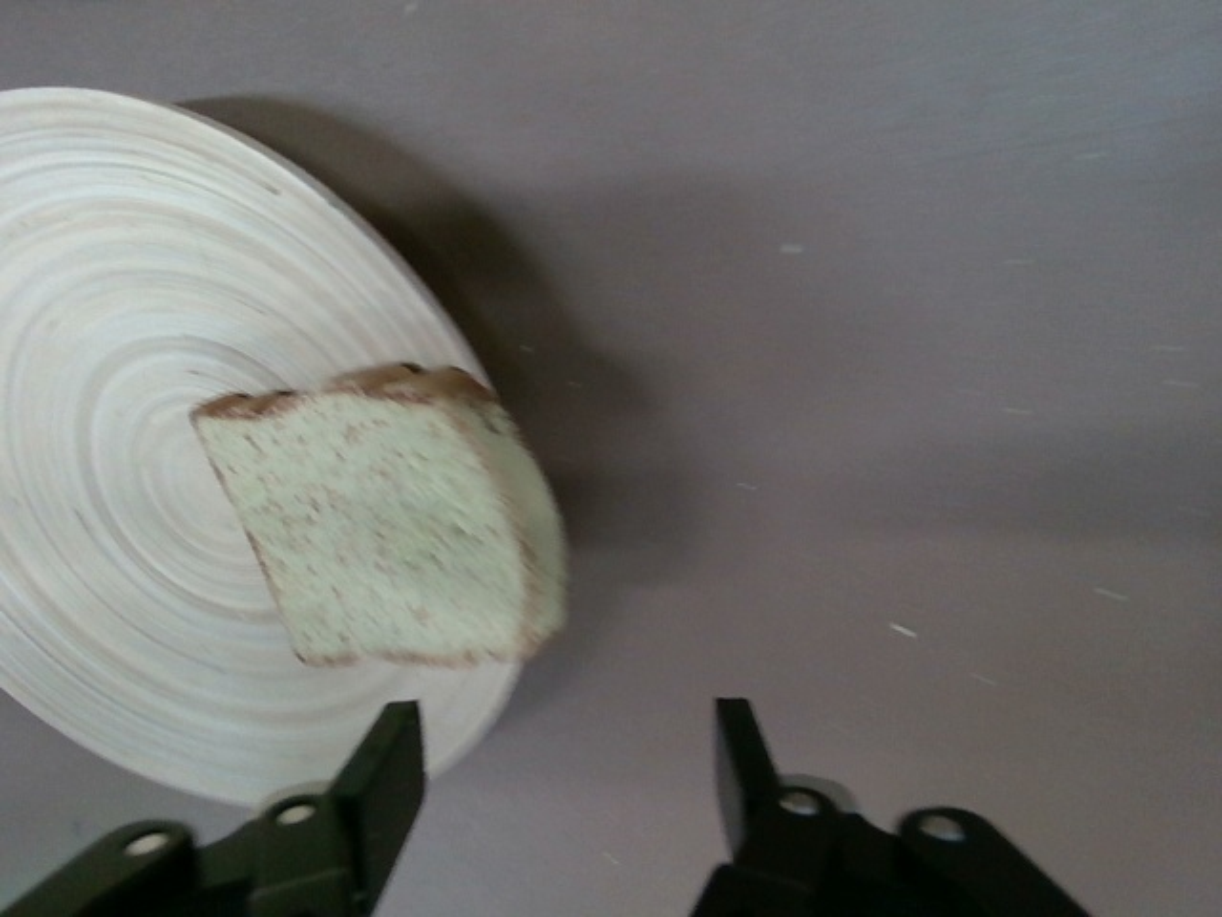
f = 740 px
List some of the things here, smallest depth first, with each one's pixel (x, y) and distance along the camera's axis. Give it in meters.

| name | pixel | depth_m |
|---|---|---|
| bread slice | [401, 512] | 0.253 |
| white round plate | [157, 262] | 0.263 |

